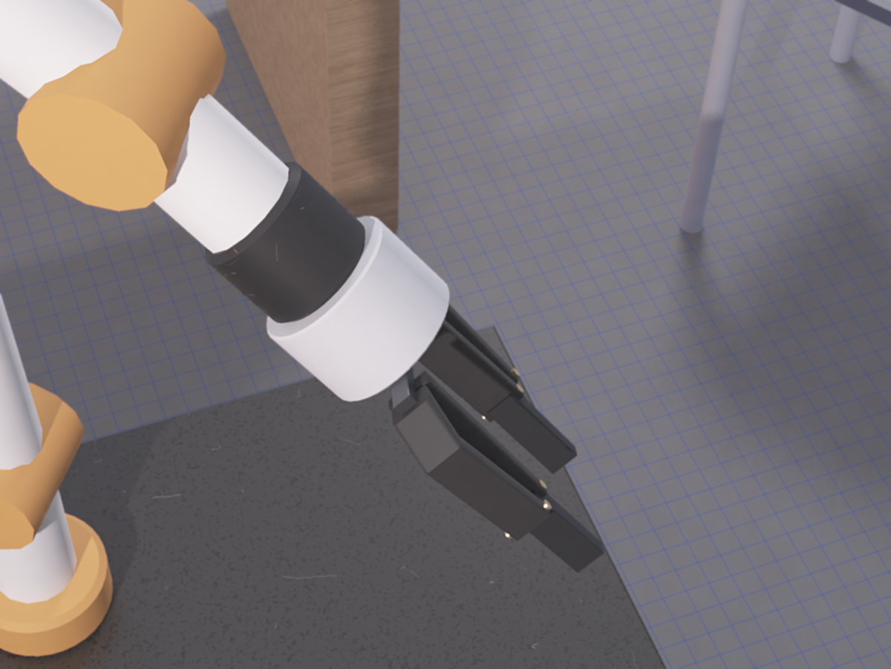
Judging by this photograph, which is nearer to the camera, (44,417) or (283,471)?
(44,417)

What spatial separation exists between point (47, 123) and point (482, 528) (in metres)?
0.492

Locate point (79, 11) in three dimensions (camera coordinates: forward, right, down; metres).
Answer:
(0.695, -0.140, -0.124)

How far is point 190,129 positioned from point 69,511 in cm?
45.8

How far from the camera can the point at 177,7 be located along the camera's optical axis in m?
0.723

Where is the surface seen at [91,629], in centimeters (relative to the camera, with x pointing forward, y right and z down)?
(105.7, -20.6, 17.2)

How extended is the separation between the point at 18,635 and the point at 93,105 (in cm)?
44.4

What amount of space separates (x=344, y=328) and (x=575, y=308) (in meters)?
1.405

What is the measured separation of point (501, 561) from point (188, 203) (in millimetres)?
438

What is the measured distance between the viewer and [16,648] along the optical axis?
1.044 m

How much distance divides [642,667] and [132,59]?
1.717ft

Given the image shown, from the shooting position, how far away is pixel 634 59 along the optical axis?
2409 millimetres

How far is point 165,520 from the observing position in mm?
1113

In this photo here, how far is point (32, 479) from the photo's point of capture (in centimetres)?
94.1

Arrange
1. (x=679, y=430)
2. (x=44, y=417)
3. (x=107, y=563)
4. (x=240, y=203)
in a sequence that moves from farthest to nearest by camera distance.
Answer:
(x=679, y=430), (x=107, y=563), (x=44, y=417), (x=240, y=203)

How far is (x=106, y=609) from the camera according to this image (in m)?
1.066

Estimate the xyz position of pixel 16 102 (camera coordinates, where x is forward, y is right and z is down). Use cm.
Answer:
(233.2, -55.1, -29.8)

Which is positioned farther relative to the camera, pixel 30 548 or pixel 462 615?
pixel 462 615

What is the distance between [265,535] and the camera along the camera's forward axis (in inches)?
43.62

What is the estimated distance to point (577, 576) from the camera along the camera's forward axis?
109.5cm

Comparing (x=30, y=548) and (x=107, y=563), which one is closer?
(x=30, y=548)

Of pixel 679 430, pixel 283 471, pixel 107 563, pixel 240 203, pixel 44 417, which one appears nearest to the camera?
pixel 240 203

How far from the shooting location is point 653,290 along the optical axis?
2.164 metres
